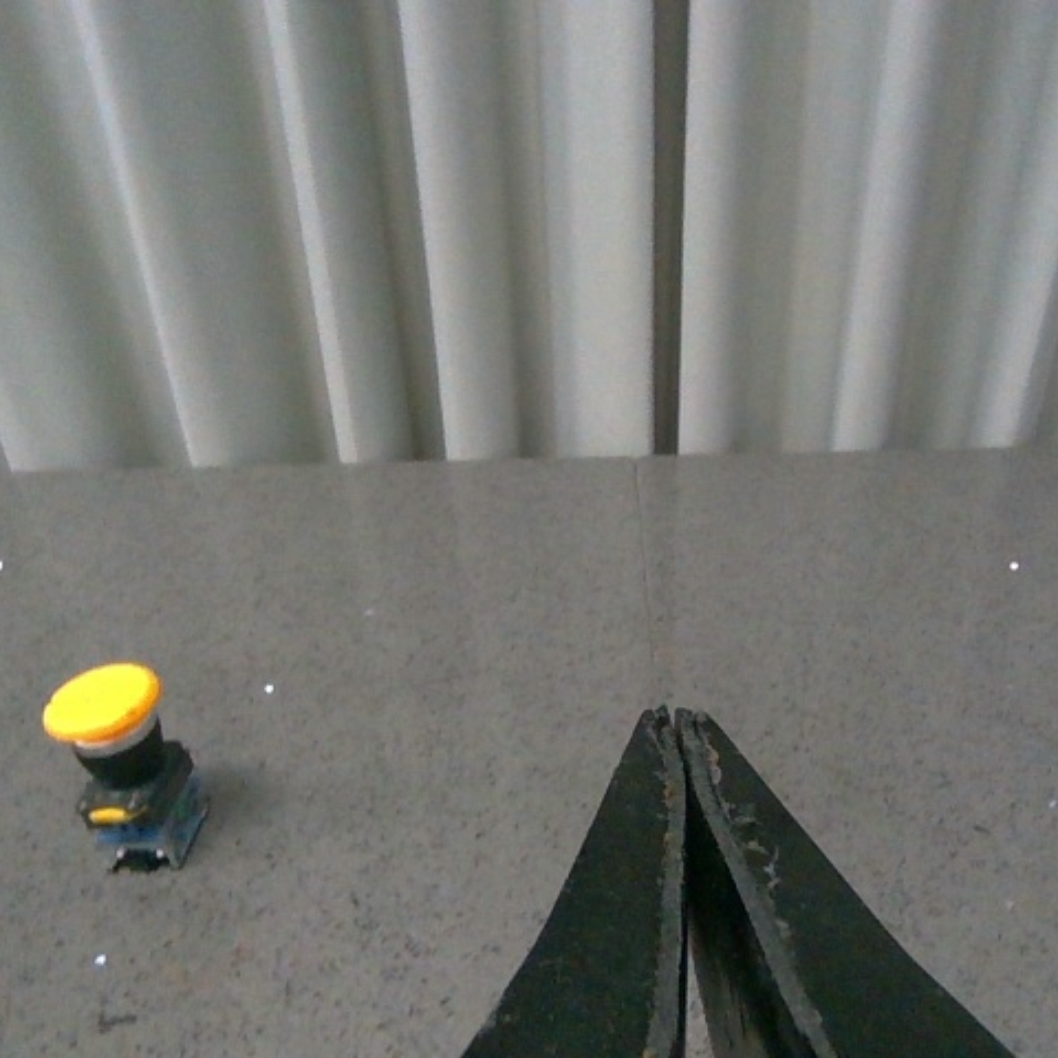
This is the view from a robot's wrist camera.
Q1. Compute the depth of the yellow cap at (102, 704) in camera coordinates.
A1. 30.7 cm

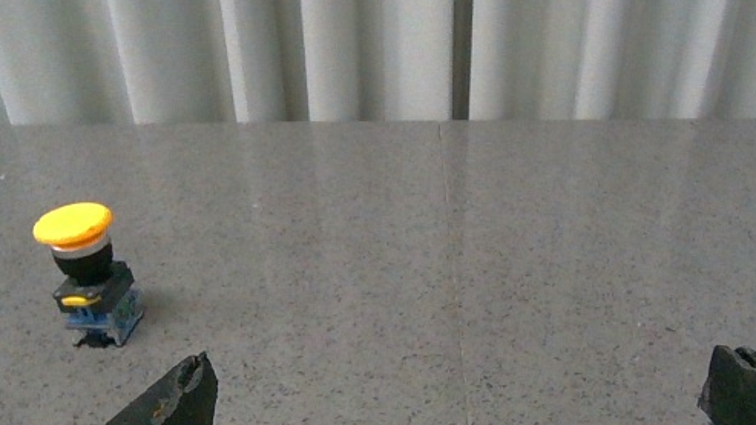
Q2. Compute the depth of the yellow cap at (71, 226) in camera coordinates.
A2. 31.3 cm

